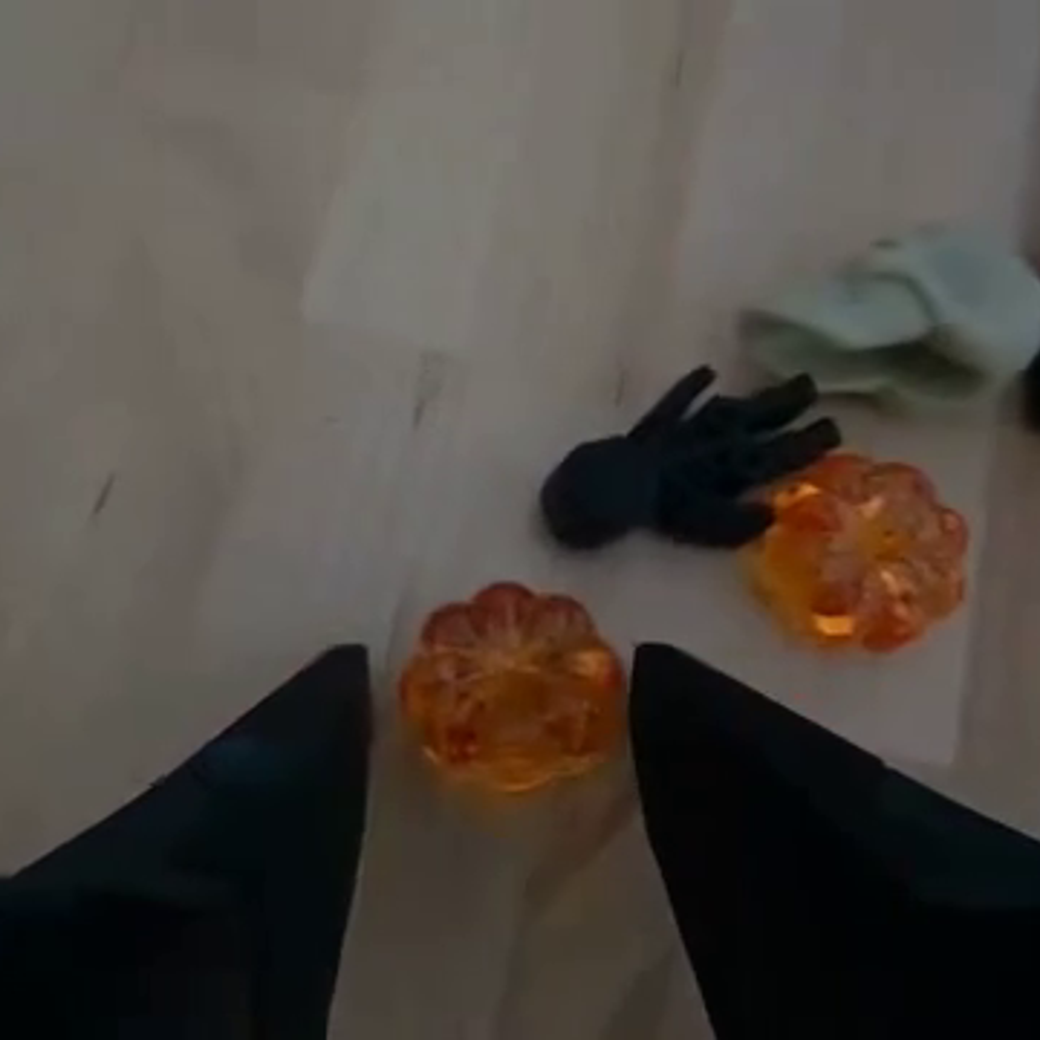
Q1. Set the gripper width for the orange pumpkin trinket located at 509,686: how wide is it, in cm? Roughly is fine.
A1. 2 centimeters

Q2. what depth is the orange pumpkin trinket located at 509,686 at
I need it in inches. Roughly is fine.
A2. 4 inches

